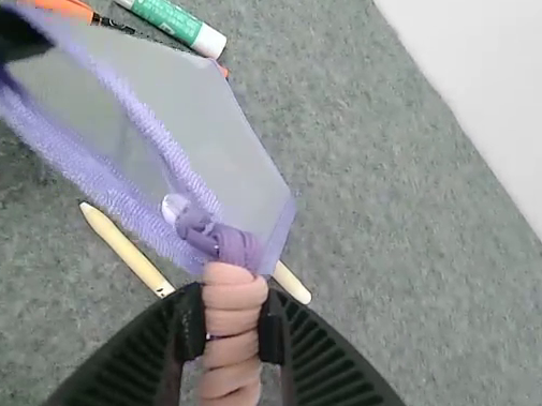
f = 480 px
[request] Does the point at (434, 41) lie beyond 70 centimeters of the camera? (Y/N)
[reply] N
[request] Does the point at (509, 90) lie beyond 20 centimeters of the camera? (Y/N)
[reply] Y
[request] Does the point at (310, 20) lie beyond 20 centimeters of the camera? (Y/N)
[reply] Y
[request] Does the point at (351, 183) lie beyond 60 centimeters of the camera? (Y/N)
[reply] N
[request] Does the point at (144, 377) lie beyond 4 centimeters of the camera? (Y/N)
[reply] Y
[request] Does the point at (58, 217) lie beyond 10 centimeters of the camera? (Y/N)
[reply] Y
